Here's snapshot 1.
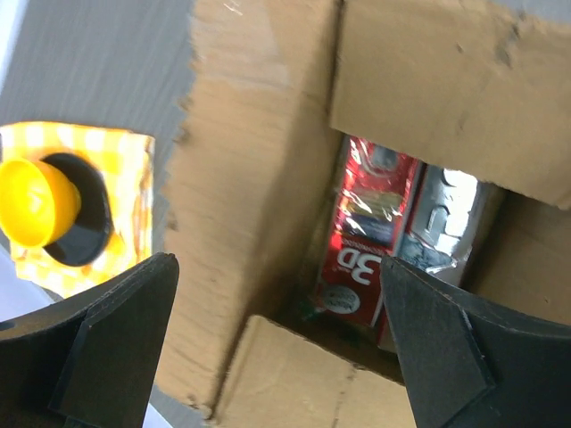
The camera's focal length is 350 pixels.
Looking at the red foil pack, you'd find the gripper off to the left in this shot.
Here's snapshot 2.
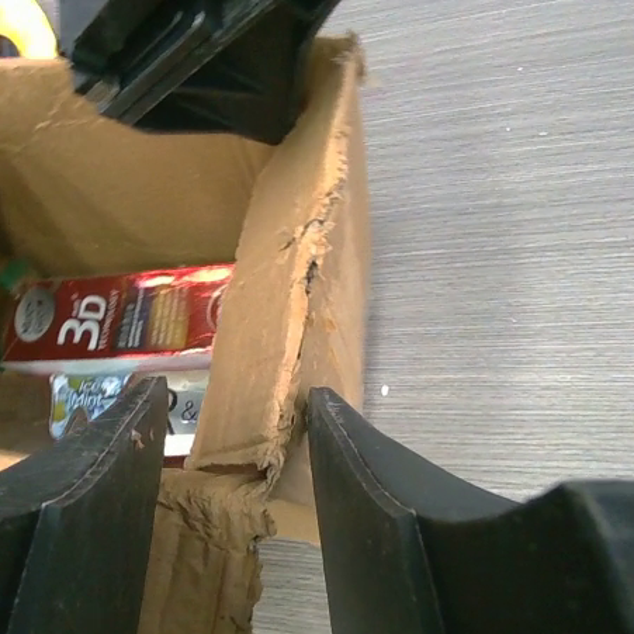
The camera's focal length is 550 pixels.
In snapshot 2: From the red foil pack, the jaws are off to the right as seen in the photo.
